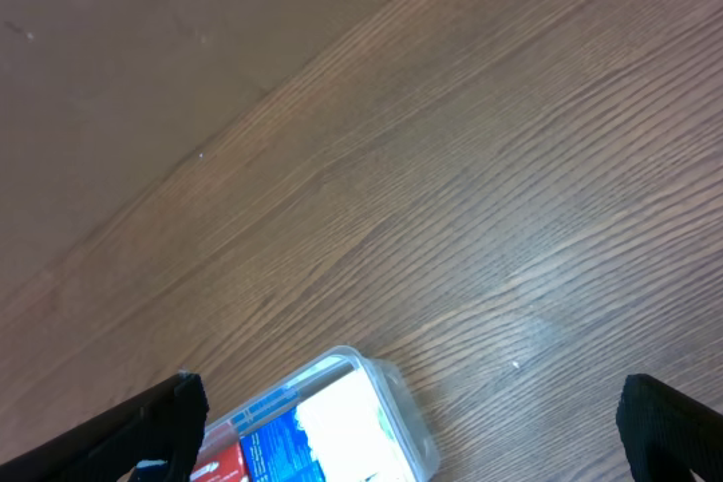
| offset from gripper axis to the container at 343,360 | Left by 56 mm, down by 185 mm. |
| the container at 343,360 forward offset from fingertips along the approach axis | 231 mm. |
